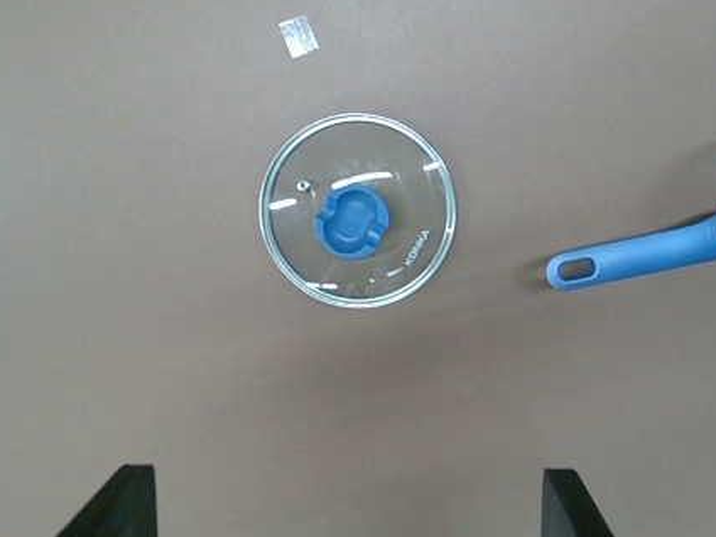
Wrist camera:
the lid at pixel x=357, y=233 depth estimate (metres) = 0.530
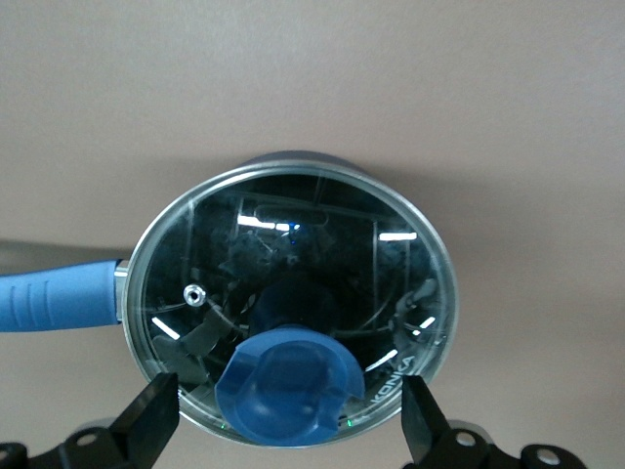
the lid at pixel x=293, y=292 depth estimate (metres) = 0.188
